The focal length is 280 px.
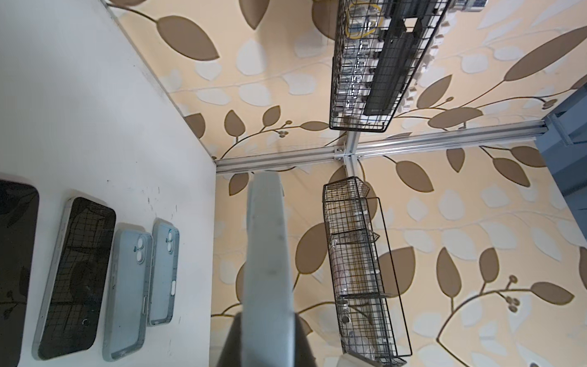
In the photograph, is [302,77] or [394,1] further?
[302,77]

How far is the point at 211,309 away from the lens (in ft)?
2.422

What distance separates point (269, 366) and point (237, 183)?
2.714ft

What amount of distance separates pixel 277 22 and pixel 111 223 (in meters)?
0.391

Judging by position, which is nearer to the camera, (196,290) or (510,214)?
(196,290)

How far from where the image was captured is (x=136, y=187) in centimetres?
40.5

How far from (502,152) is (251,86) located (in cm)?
74.5

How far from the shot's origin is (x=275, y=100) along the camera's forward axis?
63.7 cm

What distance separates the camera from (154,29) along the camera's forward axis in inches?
17.36

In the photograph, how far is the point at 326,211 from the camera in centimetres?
77.6

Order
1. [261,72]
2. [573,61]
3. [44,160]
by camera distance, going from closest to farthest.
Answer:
[44,160]
[261,72]
[573,61]

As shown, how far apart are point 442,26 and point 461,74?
1.262 feet

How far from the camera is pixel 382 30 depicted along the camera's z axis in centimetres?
30.9

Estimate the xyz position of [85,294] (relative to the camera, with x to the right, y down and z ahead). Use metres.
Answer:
(-0.228, 0.113, 0.284)

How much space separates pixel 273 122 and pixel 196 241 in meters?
0.337

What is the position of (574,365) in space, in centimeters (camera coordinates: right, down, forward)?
(59.0, 35.9, 66.2)

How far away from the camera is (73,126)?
0.959ft

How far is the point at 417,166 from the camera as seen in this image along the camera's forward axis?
84.7 centimetres

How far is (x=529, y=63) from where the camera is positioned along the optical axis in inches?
24.73

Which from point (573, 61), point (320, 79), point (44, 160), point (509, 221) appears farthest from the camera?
point (509, 221)

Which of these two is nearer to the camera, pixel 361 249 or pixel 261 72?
pixel 261 72

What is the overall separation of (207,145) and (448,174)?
696 millimetres

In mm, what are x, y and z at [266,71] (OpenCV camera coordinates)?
(-58, -216, 559)
